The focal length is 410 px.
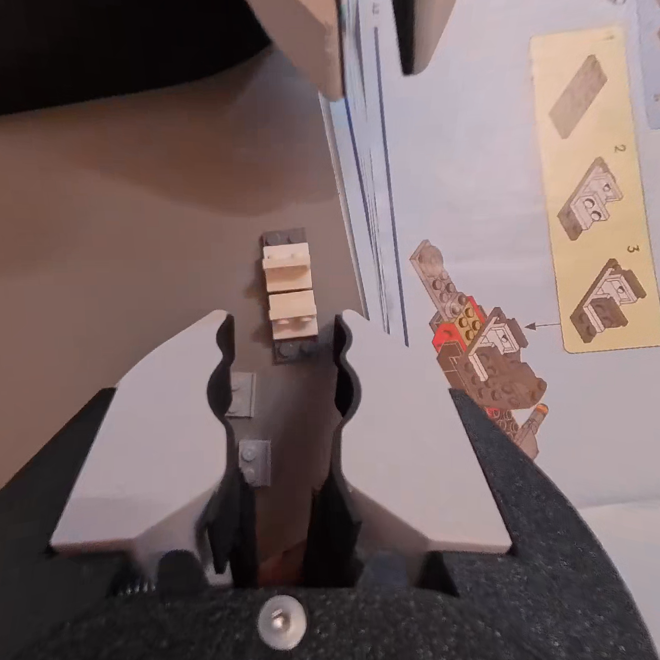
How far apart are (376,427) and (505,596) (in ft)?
0.114

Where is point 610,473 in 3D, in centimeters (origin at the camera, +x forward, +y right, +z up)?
(15.3, 9.7, -5.1)

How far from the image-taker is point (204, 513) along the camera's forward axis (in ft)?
0.216

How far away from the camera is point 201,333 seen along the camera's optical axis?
0.109 meters

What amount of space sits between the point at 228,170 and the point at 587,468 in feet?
0.553

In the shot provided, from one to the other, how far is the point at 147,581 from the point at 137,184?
0.136 meters

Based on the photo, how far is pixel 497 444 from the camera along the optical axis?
8.4 cm

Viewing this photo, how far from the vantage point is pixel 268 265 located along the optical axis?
0.143 meters

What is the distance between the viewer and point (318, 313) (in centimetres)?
15.0

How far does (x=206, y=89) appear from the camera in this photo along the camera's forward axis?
152mm

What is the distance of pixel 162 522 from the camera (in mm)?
62

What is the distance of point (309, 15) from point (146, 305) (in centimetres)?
10.3

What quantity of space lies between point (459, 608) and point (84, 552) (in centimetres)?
5.4

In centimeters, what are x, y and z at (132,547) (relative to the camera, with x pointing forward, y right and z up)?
(5.8, -3.1, -3.3)

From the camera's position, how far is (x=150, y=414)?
82mm

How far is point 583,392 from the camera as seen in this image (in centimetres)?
15.4

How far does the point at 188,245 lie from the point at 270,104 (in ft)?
0.201

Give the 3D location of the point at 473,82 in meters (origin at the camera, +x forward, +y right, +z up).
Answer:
(0.158, 0.051, 0.091)
